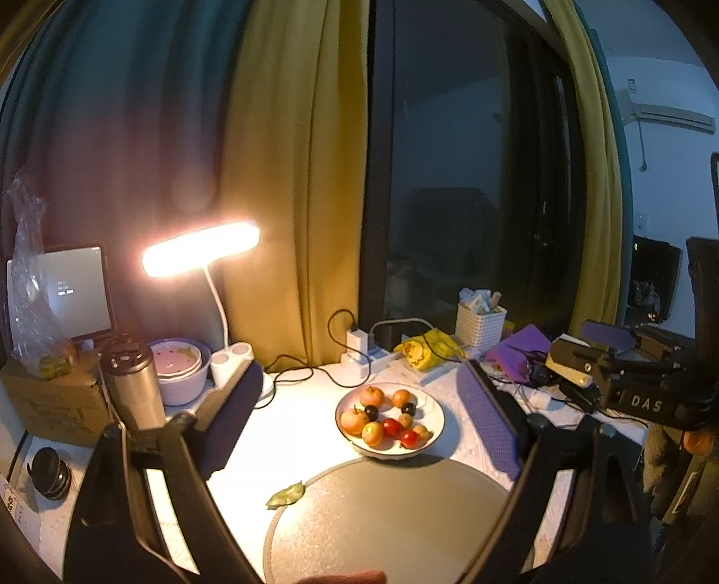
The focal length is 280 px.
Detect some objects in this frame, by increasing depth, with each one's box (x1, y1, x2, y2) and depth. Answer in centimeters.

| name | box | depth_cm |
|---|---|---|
| green leaf | [266, 482, 305, 510] | 27.2 |
| white desk lamp | [142, 221, 260, 348] | 28.7 |
| red cherry tomato | [400, 430, 419, 449] | 36.1 |
| red cherry tomato | [382, 418, 403, 438] | 38.2 |
| white plate | [335, 383, 444, 460] | 43.7 |
| white plastic basket | [456, 304, 506, 352] | 60.6 |

